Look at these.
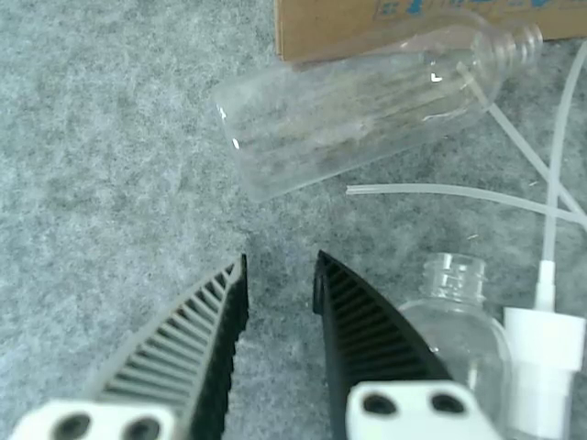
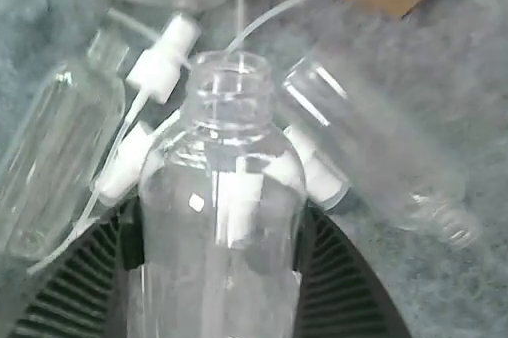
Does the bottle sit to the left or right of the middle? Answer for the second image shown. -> Left.
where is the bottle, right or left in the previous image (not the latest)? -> Right.
